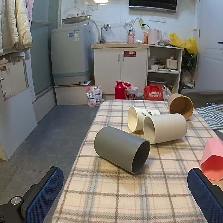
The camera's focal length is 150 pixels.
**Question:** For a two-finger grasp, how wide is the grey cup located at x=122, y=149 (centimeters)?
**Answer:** Around 6.8cm.

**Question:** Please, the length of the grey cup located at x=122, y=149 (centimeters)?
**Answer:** Around 11.9cm.

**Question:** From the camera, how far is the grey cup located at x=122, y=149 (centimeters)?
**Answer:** Around 27.7cm.

